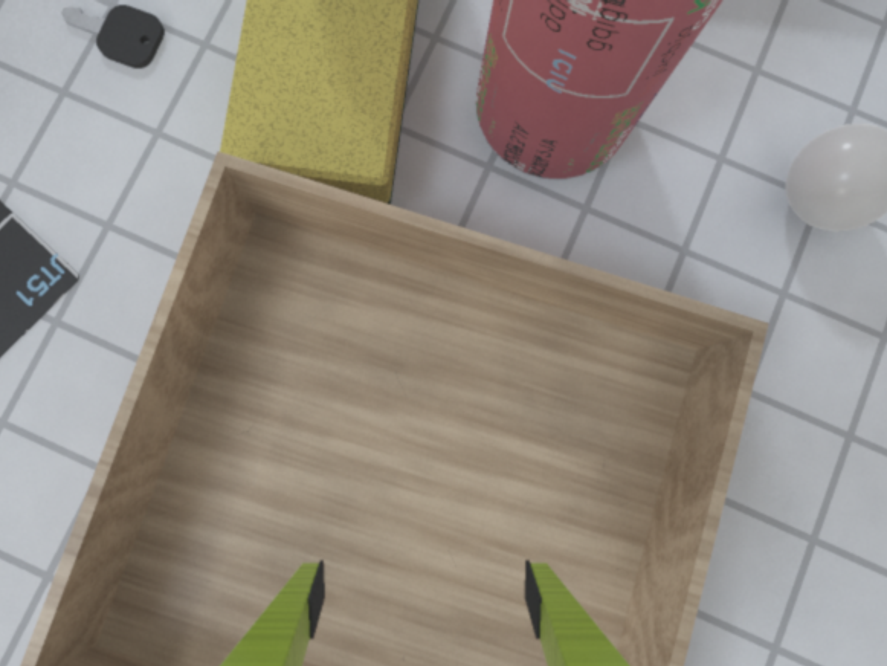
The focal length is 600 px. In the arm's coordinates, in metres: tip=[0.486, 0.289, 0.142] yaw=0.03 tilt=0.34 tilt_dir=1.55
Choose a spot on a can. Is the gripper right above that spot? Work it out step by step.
Can: at (577, 77)
Where the gripper would land: (419, 517)
Offset right in the image: about 0.046 m
Offset up in the image: about 0.139 m
Image right, in the arm's axes = (cos(yaw), sin(yaw)) = (cos(0.03), sin(0.03)) = (1.000, 0.030)
Image up, in the arm's axes = (-sin(yaw), cos(yaw)) = (-0.030, 1.000)
Move = offset right * image right + offset up * image up = 0.046 * (1.000, 0.030) + 0.139 * (-0.030, 1.000) = (0.042, 0.140) m
New position = tip + move = (0.486, 0.289) + (0.042, 0.140) = (0.528, 0.429) m
Length of the move = sqrt(0.042^2 + 0.140^2) = 0.146 m
Lined up (within 0.02 m)? 0.146 >= 0.02, so no
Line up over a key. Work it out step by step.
Key: at (121, 34)
Where the gripper would land: (419, 517)
Offset right in the image: about -0.127 m
Offset up in the image: about 0.200 m
Image right, in the arm's axes = (cos(yaw), sin(yaw)) = (cos(0.03), sin(0.03)) = (1.000, 0.030)
Image up, in the arm's axes = (-sin(yaw), cos(yaw)) = (-0.030, 1.000)
Move = offset right * image right + offset up * image up = -0.127 * (1.000, 0.030) + 0.200 * (-0.030, 1.000) = (-0.133, 0.196) m
New position = tip + move = (0.486, 0.289) + (-0.133, 0.196) = (0.353, 0.485) m
Length of the move = sqrt((-0.133)^2 + 0.196^2) = 0.237 m
Lined up to begin with (within 0.02 m)? 0.237 >= 0.02, so no
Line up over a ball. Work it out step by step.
Ball: at (848, 177)
Where the gripper would land: (419, 517)
Offset right in the image: about 0.155 m
Offset up in the image: about 0.124 m
Image right, in the arm's axes = (cos(yaw), sin(yaw)) = (cos(0.03), sin(0.03)) = (1.000, 0.030)
Image up, in the arm's axes = (-sin(yaw), cos(yaw)) = (-0.030, 1.000)
Move = offset right * image right + offset up * image up = 0.155 * (1.000, 0.030) + 0.124 * (-0.030, 1.000) = (0.151, 0.129) m
New position = tip + move = (0.486, 0.289) + (0.151, 0.129) = (0.637, 0.418) m
Length of the move = sqrt(0.151^2 + 0.129^2) = 0.199 m
Lined up to begin with (within 0.02 m)? 0.199 >= 0.02, so no
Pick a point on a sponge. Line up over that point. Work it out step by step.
Sponge: at (322, 90)
Where the gripper would land: (419, 517)
Offset right in the image: about -0.037 m
Offset up in the image: about 0.161 m
Image right, in the arm's axes = (cos(yaw), sin(yaw)) = (cos(0.03), sin(0.03)) = (1.000, 0.030)
Image up, in the arm's axes = (-sin(yaw), cos(yaw)) = (-0.030, 1.000)
Move = offset right * image right + offset up * image up = -0.037 * (1.000, 0.030) + 0.161 * (-0.030, 1.000) = (-0.042, 0.160) m
New position = tip + move = (0.486, 0.289) + (-0.042, 0.160) = (0.444, 0.449) m
Length of the move = sqrt((-0.042)^2 + 0.160^2) = 0.165 m
Lined up to begin with (within 0.02 m)? 0.165 >= 0.02, so no
